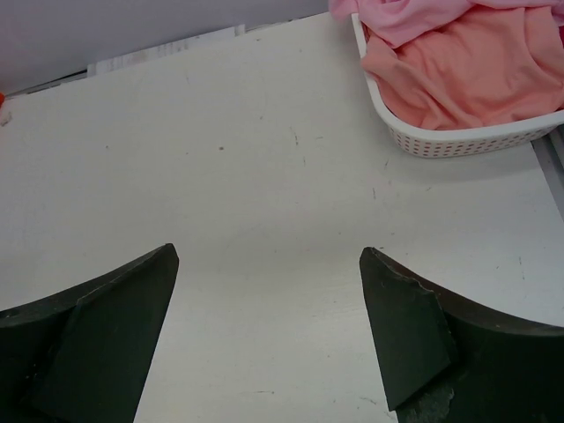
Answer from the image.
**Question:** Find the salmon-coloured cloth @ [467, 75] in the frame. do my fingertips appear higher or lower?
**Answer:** Lower

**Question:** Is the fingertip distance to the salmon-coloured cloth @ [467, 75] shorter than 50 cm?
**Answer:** Yes

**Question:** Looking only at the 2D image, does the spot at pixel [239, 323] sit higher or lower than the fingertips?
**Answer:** Lower

